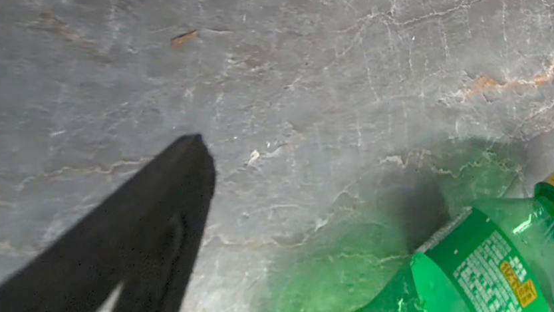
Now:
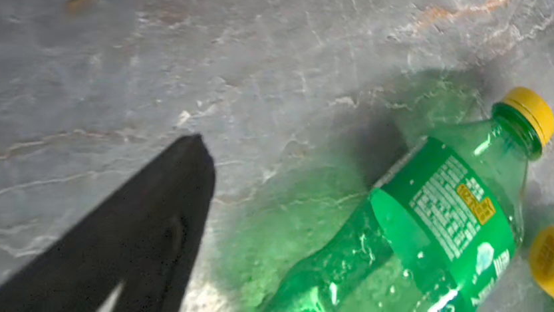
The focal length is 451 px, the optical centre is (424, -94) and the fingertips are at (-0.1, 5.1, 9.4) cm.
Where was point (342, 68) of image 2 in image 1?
[394, 126]
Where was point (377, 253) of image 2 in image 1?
out of view
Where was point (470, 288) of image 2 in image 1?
out of view
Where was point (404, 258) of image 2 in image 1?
out of view
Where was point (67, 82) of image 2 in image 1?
[164, 110]
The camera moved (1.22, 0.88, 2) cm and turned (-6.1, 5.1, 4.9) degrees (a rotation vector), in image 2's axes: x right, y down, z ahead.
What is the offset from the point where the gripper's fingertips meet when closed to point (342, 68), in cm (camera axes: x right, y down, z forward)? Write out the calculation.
Match in image 1: (394, 126)
Lens distortion: small
With the camera's turn undone = (394, 126) rotated by (6.1, -5.1, -4.9) degrees = (372, 74)
Parallax in x = 372 - 342 = 30 px
Pixels from centre = 372 - 424 = -52 px
Depth = (focal length · move right - pixels from centre · move ahead) / parallax = (451 · 1.22 - (-52) · 2) / 30 = (550.22 - (-104)) / 30 = 654.22 / 30 = 21.8 cm
Right of the camera ≈ -4.0 cm
Down from the camera ≈ 7.3 cm
From the fingertips = (right, down, depth) - fingertips = (-4.0, 7.3, 21.8) - (-0.1, 5.1, 9.4) = (-3.9, 2.2, 12.4) cm
If I closed now, would that point be between the fingertips? no
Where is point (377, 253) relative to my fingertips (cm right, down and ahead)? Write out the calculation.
Match in image 1: out of view, so can't triangulate
Estimated depth ≈ 18.1 cm
Right of the camera ≈ -1.9 cm
Down from the camera ≈ 13.1 cm
From the fingertips = (right, down, depth) - fingertips = (-1.9, 13.1, 18.1) - (-0.1, 5.1, 9.4) = (-1.8, 8.0, 8.7) cm
If I closed now, would that point be between the fingertips? no
